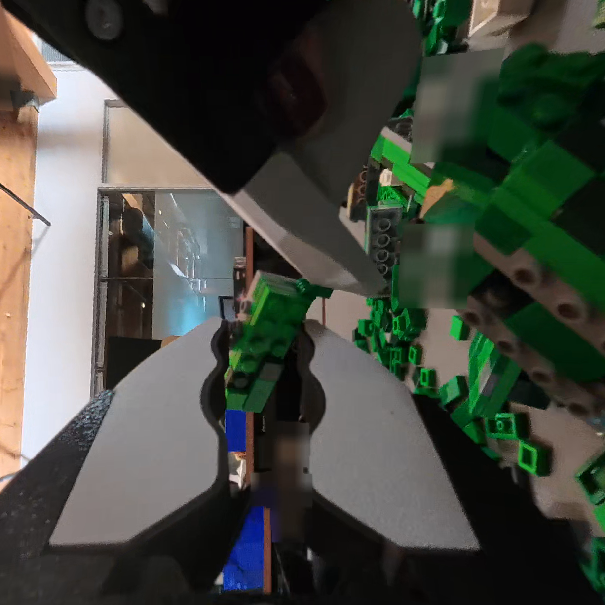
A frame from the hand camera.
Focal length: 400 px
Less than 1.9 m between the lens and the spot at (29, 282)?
No
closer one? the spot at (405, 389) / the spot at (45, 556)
I'd say the spot at (45, 556).
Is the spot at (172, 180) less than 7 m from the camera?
Yes
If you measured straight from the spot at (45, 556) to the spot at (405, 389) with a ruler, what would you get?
Roughly 0.08 m.
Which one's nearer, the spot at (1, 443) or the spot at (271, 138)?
The spot at (271, 138) is closer to the camera.
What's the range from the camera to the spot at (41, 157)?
Estimated at 4.04 m.
